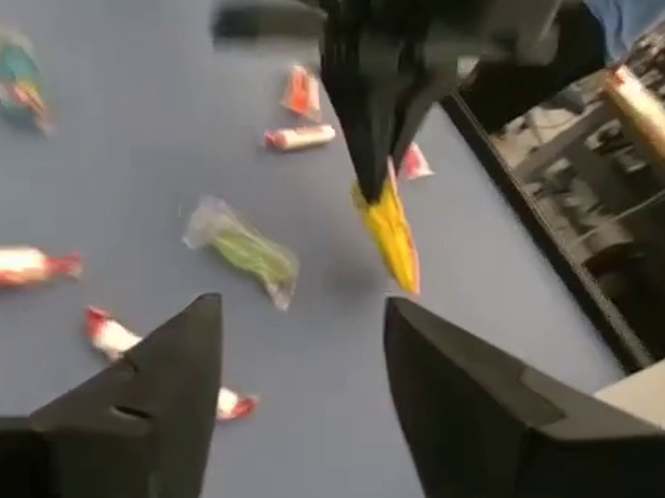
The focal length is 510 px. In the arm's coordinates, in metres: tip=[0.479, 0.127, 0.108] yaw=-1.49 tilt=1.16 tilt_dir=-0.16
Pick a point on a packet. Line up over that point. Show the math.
Packet: pixel (390, 238)
Where the gripper would land: (136, 466)
Gap right in the image ≈ 0.108 m
Gap up in the image ≈ 0.123 m
Image right, in the arm's axes = (cos(yaw), sin(yaw)) = (cos(-1.49), sin(-1.49)) = (0.081, -0.997)
Image up, in the arm's axes = (-sin(yaw), cos(yaw)) = (0.997, 0.081)
Move = gap right × image right + gap up × image up = 0.108 × (0.081, -0.997) + 0.123 × (0.997, 0.081) = (0.131, -0.098) m
Target = tip + move = (0.479, 0.127) + (0.131, -0.098) = (0.610, 0.029) m
Length of the move = √(0.131² + (-0.098)²) = 0.164 m
Lined up before the move (within 0.02 m)? 0.164 ≥ 0.02, so no
